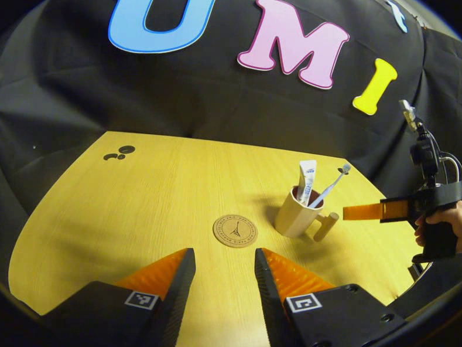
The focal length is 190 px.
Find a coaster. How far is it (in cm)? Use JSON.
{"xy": [235, 230], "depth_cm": 36.3}
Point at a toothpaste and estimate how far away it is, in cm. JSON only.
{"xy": [306, 179], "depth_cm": 33.8}
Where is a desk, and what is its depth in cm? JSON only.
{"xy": [136, 205], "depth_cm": 36.6}
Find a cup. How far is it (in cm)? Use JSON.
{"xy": [295, 214], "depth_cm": 34.4}
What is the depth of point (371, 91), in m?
0.520
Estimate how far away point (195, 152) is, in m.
0.618
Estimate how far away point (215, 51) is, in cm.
44.7
